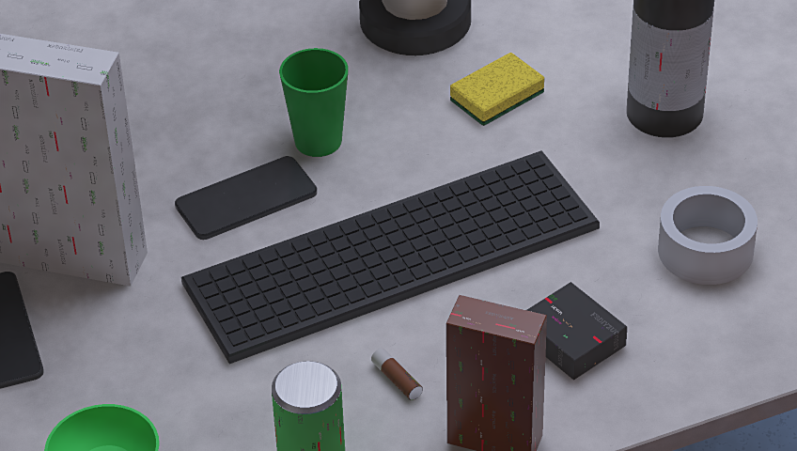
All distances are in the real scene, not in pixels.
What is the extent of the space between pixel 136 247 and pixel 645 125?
592mm

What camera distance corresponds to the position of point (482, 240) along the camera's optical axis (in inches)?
93.19

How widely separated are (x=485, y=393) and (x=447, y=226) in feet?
1.04

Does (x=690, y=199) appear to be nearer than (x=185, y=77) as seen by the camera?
Yes

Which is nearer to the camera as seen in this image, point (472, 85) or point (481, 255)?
point (481, 255)

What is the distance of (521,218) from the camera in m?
2.39

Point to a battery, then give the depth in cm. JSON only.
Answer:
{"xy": [397, 374], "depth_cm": 223.0}

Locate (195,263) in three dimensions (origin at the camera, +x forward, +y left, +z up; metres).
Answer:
(2.375, 0.218, -0.041)

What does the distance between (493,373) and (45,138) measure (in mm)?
518

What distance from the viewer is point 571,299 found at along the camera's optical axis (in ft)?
7.49

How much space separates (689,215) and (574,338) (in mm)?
231

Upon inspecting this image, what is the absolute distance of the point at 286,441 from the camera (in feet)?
6.89

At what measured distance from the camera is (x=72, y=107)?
2.19 meters

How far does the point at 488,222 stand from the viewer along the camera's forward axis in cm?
238.7

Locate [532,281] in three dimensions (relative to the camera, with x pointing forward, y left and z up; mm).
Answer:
(2345, -142, -59)

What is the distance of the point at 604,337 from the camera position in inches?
88.30

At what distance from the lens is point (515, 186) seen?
2426 mm

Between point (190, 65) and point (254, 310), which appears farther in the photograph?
point (190, 65)
